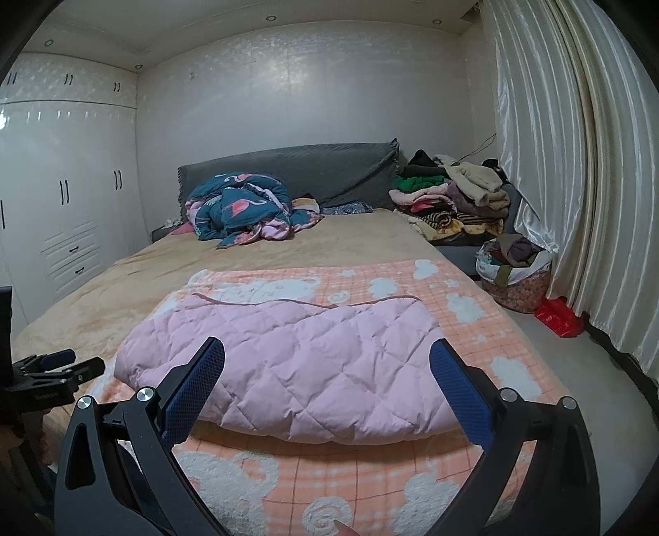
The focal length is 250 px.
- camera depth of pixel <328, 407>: 27.7 cm.
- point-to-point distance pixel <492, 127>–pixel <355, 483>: 254.9 cm.
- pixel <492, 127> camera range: 164.5 cm.
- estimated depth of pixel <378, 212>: 200.0 cm.
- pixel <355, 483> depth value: 23.9 cm.
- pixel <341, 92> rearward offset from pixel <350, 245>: 83.3 cm.
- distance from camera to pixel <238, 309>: 48.4 cm.
